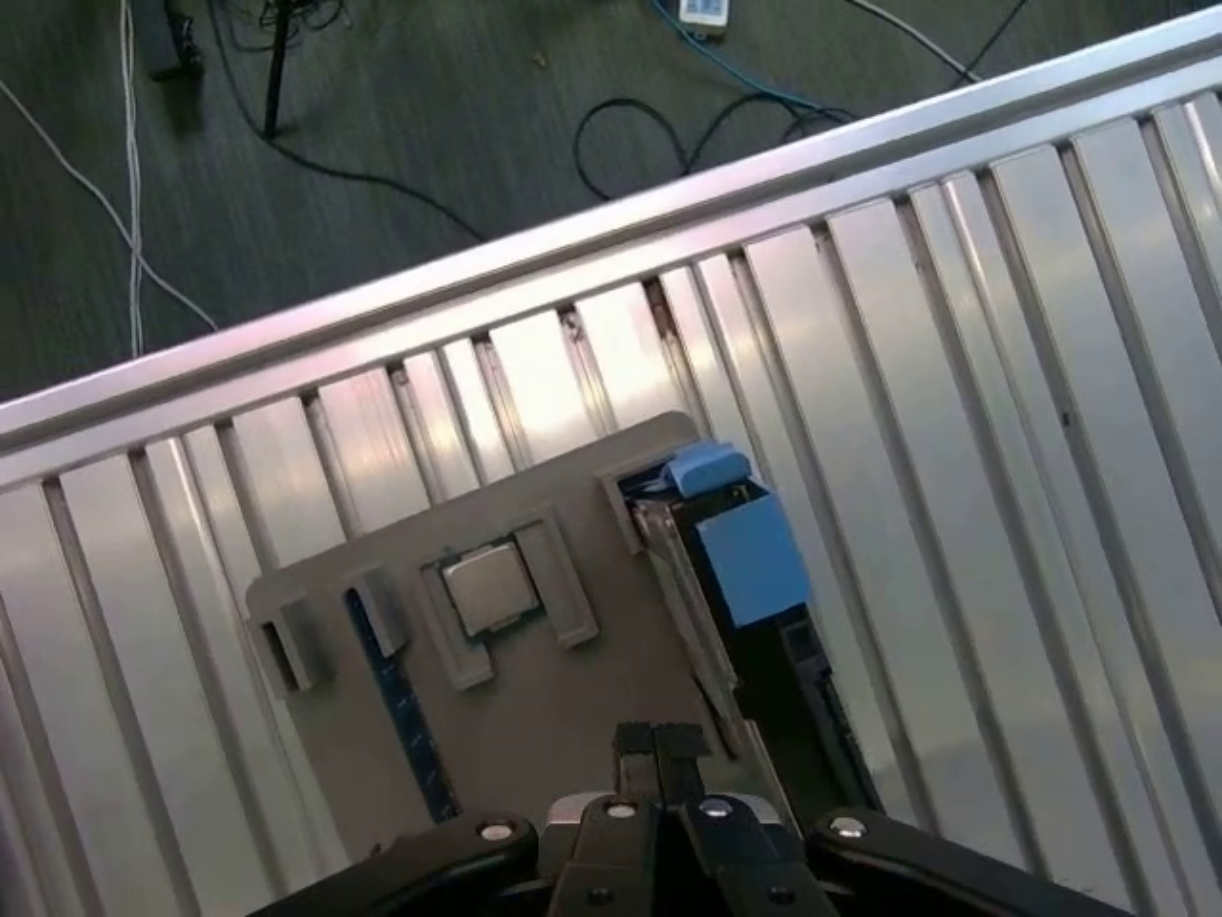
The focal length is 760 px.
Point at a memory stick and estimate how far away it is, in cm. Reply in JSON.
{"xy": [401, 713], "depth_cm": 30.4}
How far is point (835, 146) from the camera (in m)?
0.34
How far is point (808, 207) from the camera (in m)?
0.34
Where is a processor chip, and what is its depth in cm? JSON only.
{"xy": [482, 589], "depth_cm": 31.4}
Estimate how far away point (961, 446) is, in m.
0.34
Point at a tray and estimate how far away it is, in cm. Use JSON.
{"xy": [552, 698], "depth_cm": 32.3}
